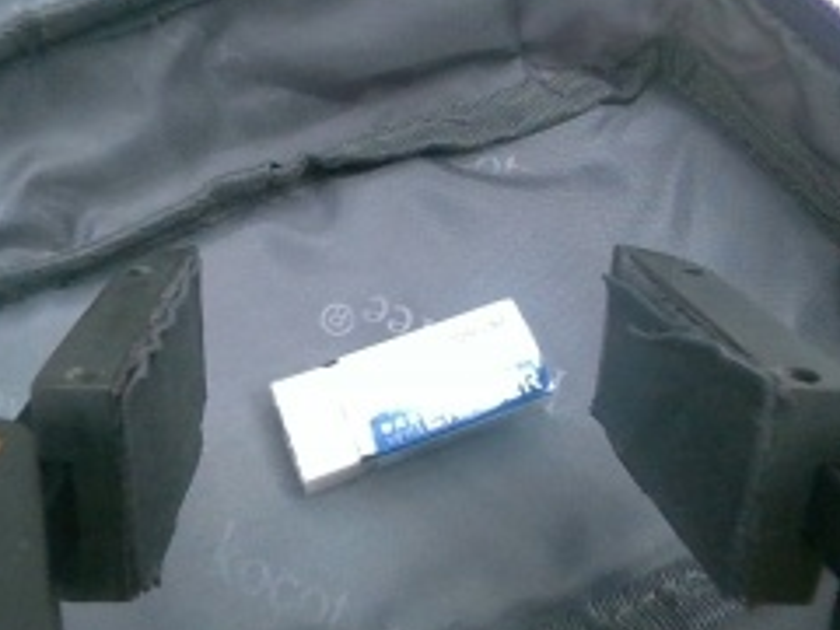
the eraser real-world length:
4.2 cm
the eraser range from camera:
12.1 cm
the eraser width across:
1.7 cm
